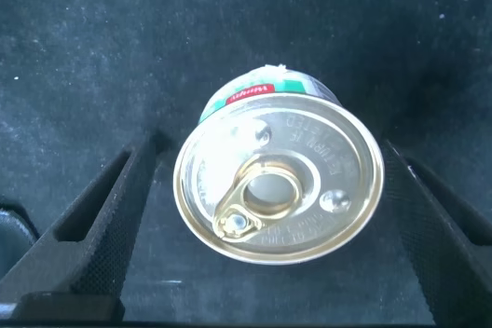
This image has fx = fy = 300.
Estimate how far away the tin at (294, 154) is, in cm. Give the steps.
Actual span ≈ 6.1 cm
Edge pixels: (206, 243), (342, 107)
Span in pixels = √((342 − 206)² + (243 − 107)²) = 192 px
Depth = focal length × actual span / span in pixels = 300 × 6.1 / 192 = 9.5 cm
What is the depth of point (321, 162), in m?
0.091
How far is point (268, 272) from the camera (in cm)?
16.4
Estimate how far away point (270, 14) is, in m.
0.096
